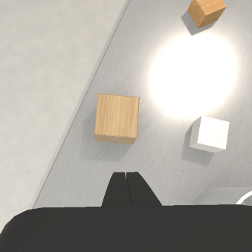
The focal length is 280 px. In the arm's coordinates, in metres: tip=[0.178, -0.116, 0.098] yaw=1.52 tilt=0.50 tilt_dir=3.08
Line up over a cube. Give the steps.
Cube: pixel (117, 118)
Spot straight below the gripper: (114, 184)
Offset right in the image: about 0.001 m
Offset up in the image: about 0.072 m
Image right, in the arm's axes = (cos(yaw), sin(yaw)) = (cos(1.52), sin(1.52)) = (0.051, 0.999)
Image up, in the arm's axes = (-sin(yaw), cos(yaw)) = (-0.999, 0.051)
Move = offset right * image right + offset up * image up = 0.001 * (0.051, 0.999) + 0.072 * (-0.999, 0.051) = (-0.072, 0.005) m
Goal = tip + move = (0.178, -0.116) + (-0.072, 0.005) = (0.106, -0.111) m
Distance to move = sqrt((-0.072)^2 + 0.005^2) = 0.072 m
Already lined up (within 0.02 m)? 0.072 >= 0.02, so no
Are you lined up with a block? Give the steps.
Block: pixel (209, 134)
Spot straight below the gripper: (114, 184)
Offset right in the image: about 0.111 m
Offset up in the image: about 0.056 m
Image right, in the arm's axes = (cos(yaw), sin(yaw)) = (cos(1.52), sin(1.52)) = (0.051, 0.999)
Image up, in the arm's axes = (-sin(yaw), cos(yaw)) = (-0.999, 0.051)
Move = offset right * image right + offset up * image up = 0.111 * (0.051, 0.999) + 0.056 * (-0.999, 0.051) = (-0.050, 0.114) m
Goal = tip + move = (0.178, -0.116) + (-0.050, 0.114) = (0.128, -0.002) m
Distance to move = sqrt((-0.050)^2 + 0.114^2) = 0.124 m
Lined up (within 0.02 m)? 0.124 >= 0.02, so no
